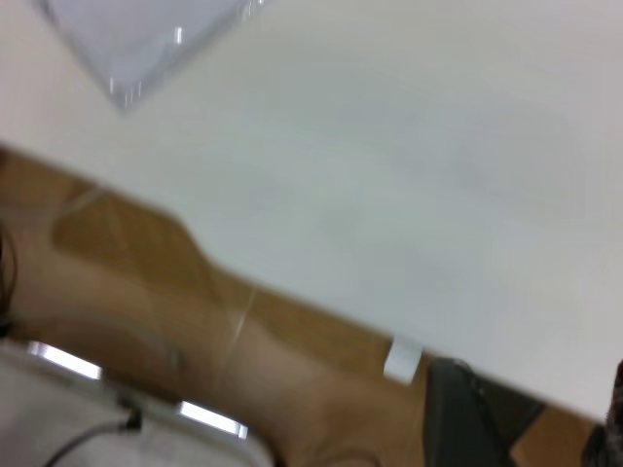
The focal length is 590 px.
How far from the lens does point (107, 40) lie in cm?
47.8

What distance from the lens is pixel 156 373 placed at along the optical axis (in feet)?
3.99

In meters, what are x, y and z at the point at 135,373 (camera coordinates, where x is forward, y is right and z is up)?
(1.215, -0.348, -0.275)

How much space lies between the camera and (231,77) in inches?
18.64

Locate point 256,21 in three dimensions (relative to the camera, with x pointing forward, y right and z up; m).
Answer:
(0.481, -0.040, 0.175)

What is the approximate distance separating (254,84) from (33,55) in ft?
0.58

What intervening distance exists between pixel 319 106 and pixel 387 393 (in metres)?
0.83

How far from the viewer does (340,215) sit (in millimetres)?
454

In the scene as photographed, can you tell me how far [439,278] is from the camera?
1.460 feet

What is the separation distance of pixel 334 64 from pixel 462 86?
10.3 centimetres

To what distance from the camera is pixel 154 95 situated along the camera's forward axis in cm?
47.1

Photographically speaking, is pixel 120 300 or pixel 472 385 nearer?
pixel 472 385

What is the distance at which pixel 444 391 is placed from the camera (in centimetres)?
10.8

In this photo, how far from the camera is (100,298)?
1.23m

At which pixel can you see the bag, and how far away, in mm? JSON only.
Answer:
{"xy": [137, 40], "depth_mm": 478}

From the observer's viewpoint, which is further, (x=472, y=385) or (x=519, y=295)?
(x=519, y=295)

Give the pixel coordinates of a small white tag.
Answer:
(401, 361)

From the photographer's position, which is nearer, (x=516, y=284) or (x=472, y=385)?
(x=472, y=385)

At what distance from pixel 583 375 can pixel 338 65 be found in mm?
298
